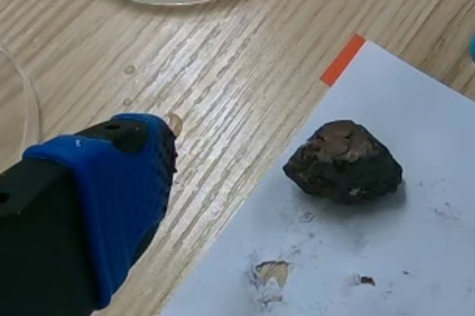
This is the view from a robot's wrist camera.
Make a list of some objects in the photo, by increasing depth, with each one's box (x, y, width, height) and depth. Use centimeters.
- dark brown rock: [283, 120, 119, 84]; 14.6 cm
- orange tape piece: [321, 34, 45, 53]; 18.0 cm

